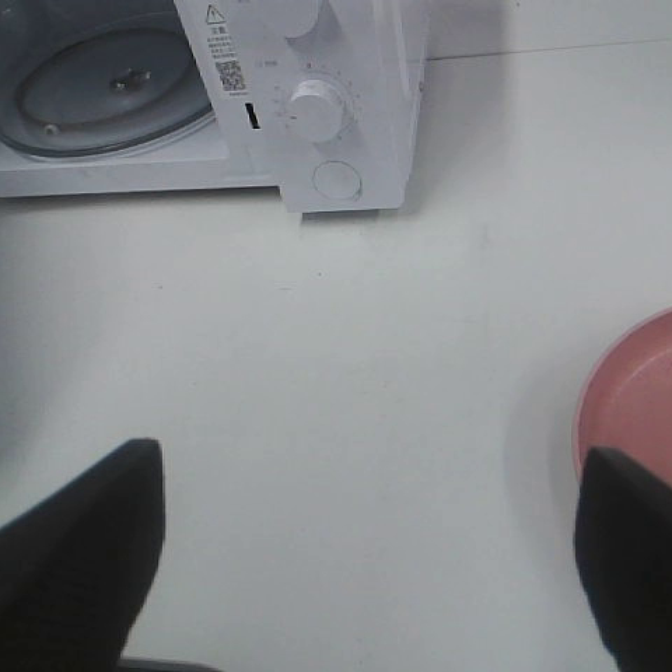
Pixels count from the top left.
1. Tell me the gap between the fingertips and the pink plate near x=655, y=406. Give it in cm.
30.3 cm
